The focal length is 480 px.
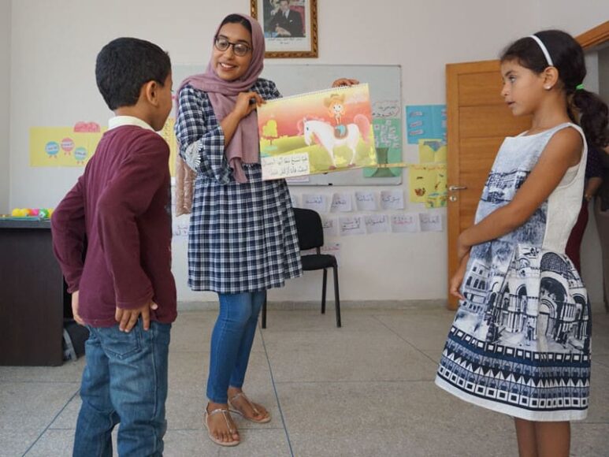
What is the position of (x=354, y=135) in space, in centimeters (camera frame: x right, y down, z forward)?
(17, -31, 163)

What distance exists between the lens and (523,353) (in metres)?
1.04

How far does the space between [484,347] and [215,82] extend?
1.14 m

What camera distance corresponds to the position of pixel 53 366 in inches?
95.6

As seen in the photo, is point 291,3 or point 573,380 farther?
point 291,3

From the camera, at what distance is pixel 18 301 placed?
8.11 feet

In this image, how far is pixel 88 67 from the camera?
3865 mm

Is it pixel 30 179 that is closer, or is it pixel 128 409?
pixel 128 409

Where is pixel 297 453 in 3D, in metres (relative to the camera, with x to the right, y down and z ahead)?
(-0.02, 0.70, 1.50)

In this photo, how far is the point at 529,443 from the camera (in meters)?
1.15

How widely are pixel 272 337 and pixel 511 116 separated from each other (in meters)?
2.56

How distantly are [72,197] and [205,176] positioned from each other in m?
0.60

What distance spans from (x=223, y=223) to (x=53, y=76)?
3.09 meters

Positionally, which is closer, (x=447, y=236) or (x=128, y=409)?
(x=128, y=409)

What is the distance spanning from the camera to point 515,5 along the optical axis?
13.2 feet

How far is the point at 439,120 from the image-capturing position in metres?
4.02

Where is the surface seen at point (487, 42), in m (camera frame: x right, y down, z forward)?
(1.52, -1.54, 4.03)

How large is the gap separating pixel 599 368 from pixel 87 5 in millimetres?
4257

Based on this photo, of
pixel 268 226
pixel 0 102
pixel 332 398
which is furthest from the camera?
pixel 0 102

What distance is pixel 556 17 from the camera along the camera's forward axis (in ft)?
12.5

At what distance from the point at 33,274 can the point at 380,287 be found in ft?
8.40

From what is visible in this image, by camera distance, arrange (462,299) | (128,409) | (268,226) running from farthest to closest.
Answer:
(268,226) > (462,299) > (128,409)

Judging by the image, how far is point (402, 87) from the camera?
400 centimetres
